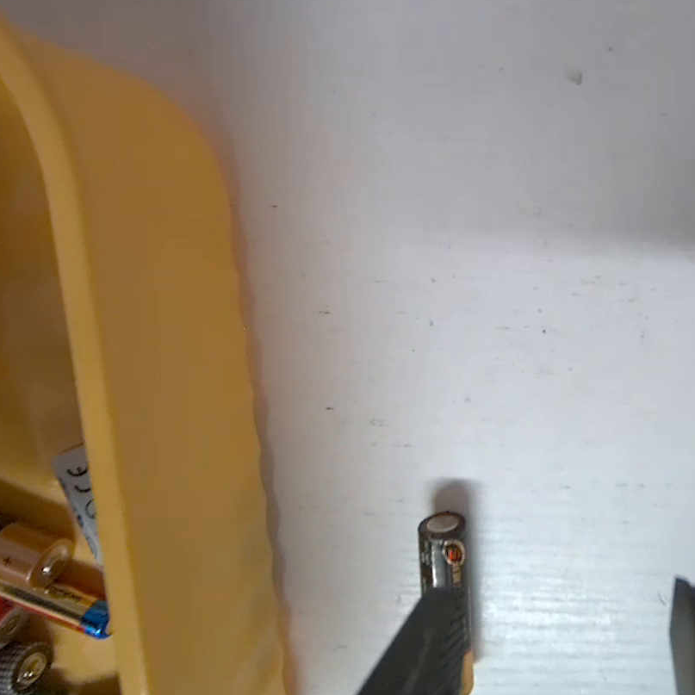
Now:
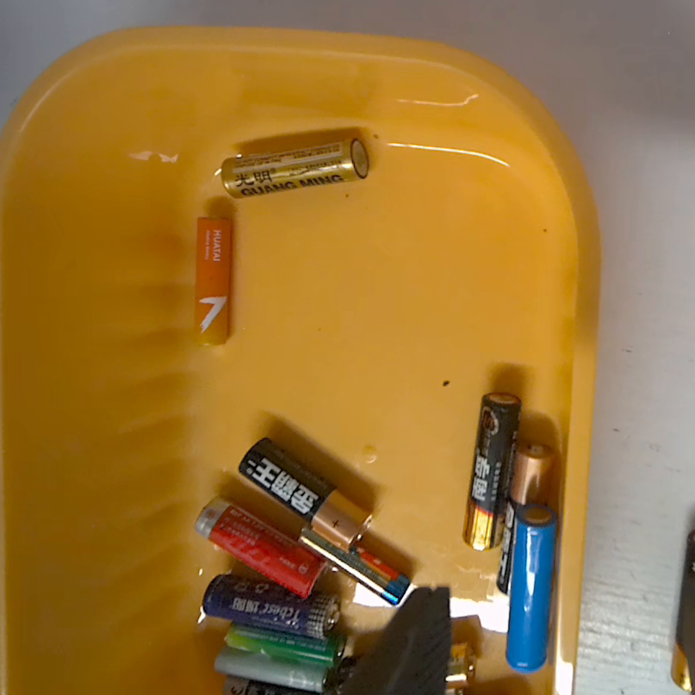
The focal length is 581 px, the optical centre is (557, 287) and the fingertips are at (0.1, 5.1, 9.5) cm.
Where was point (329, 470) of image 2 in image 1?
[9, 502]
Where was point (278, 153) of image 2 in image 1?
out of view
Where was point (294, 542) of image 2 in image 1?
out of view
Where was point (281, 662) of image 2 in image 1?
out of view
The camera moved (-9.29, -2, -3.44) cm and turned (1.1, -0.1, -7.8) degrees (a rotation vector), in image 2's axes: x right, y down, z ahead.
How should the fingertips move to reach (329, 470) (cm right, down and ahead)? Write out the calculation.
Same point in image 1: (9, 502)
Lens distortion: small
Without the rotation = (9, 502) rotated by (-1.1, 0.1, 7.8) degrees = (-17, 437)
Parallax in x = -17 - 329 = -346 px
Pixels from centre = -17 - 557 = -574 px
Depth = (focal length × move right - pixels from centre × move ahead) / parallax = (581 × (-9.29) - (-574) × (-3.44)) / (-346) = (-5397.49 - 1974.56) / (-346) = -7372.05 / (-346) = 21.3 cm
Right of the camera ≈ -8.4 cm
Down from the camera ≈ 6.3 cm
From the fingertips = (right, down, depth) - fingertips = (-8.4, 6.3, 21.3) - (0.1, 5.1, 9.5) = (-8.5, 1.2, 11.8) cm
Between the fingers? no
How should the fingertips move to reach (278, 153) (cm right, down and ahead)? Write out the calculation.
Same point in image 1: out of view, so can't triangulate
Estimated depth ≈ 19.8 cm
Right of the camera ≈ -9.5 cm
Down from the camera ≈ -4.3 cm
From the fingertips = (right, down, depth) - fingertips = (-9.5, -4.3, 19.8) - (0.1, 5.1, 9.5) = (-9.6, -9.4, 10.3) cm
Between the fingers? no
